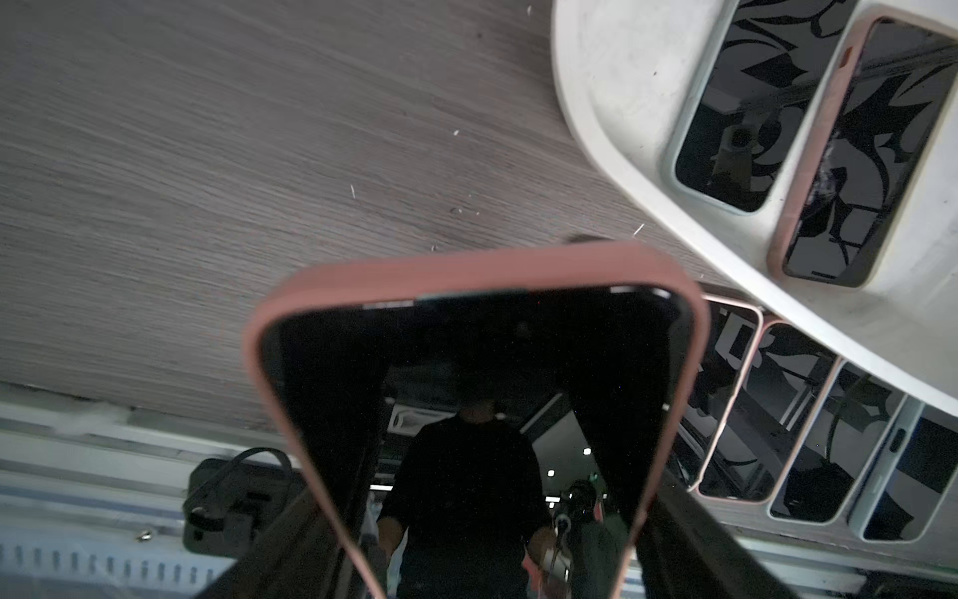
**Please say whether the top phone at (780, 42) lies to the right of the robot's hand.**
yes

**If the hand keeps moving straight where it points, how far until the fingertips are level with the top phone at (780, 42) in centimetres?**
16.9cm

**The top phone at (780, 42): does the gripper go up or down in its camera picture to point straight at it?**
up

